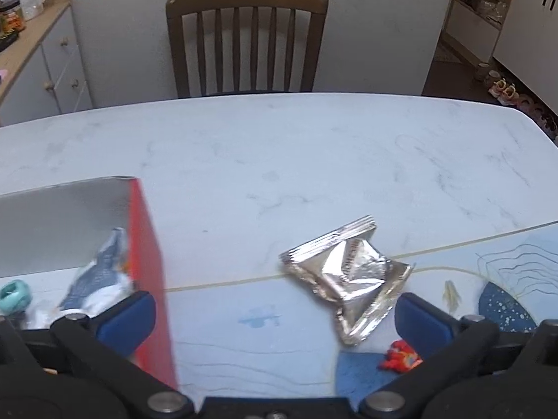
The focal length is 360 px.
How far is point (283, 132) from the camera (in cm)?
46.0
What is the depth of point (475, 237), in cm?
34.4
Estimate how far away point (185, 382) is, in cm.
25.8
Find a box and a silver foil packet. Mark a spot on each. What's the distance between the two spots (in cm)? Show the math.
Box: pixel (52, 241), depth ~ 26.7 cm
Silver foil packet: pixel (344, 270), depth ~ 28.9 cm
Offset in the image plane ~ 24.8 cm
Depth offset = 28.9 - 26.7 = 2.2 cm
Distance = sqrt(offset in the image plane**2 + depth offset**2) = sqrt(24.8**2 + 2.2**2) = 24.9 cm
